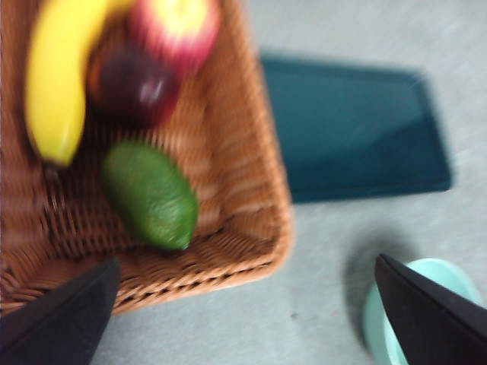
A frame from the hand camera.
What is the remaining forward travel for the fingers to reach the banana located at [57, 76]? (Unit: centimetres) 14.1 centimetres
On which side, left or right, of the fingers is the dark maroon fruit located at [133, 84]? Left
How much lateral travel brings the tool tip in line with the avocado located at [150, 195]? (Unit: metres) Left 0.067 metres
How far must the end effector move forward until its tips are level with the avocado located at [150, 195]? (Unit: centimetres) 10.9 centimetres
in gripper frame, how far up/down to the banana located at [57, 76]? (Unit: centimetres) Up 5.6 centimetres
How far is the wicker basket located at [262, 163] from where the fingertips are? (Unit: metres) 0.151 metres
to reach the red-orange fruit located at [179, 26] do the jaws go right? No
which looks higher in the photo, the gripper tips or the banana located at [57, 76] The banana located at [57, 76]
